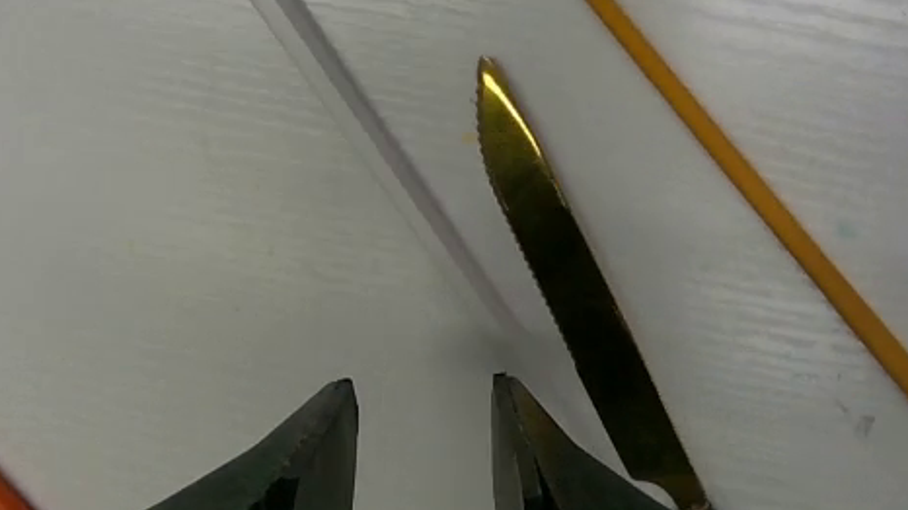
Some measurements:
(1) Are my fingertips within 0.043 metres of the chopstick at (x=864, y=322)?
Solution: No
